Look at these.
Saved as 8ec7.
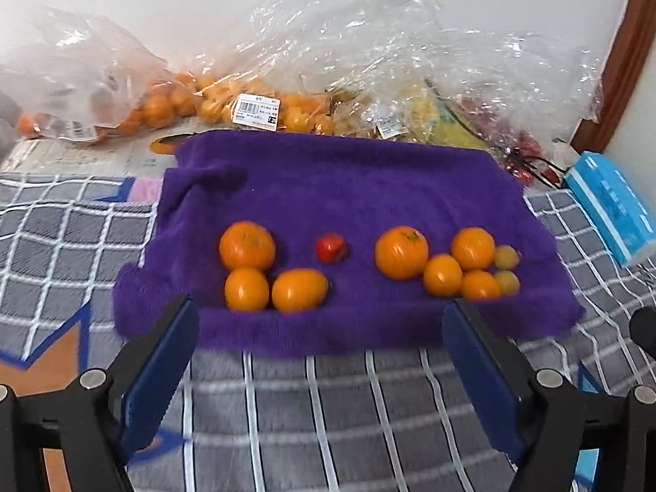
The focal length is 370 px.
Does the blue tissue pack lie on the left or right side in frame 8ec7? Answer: Right
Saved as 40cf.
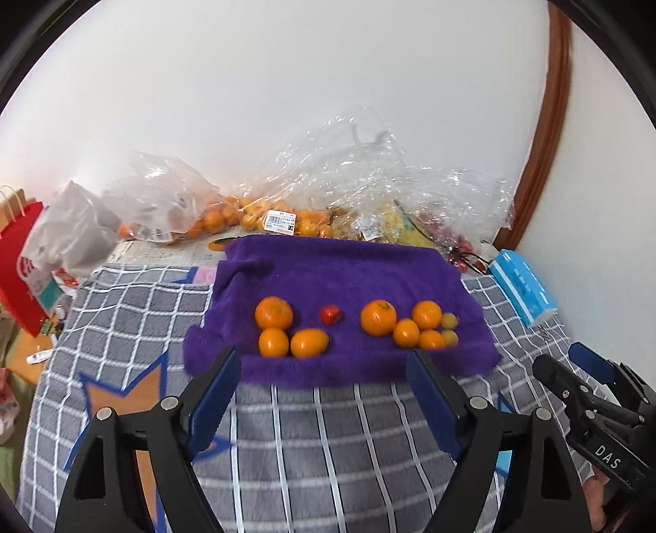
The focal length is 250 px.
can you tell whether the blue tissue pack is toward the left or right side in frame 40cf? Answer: Right
